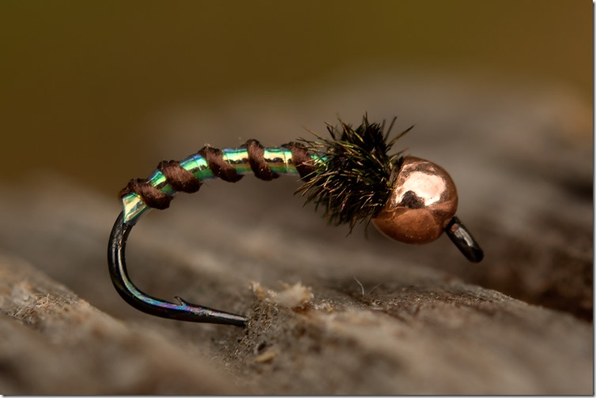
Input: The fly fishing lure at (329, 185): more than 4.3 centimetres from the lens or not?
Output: no
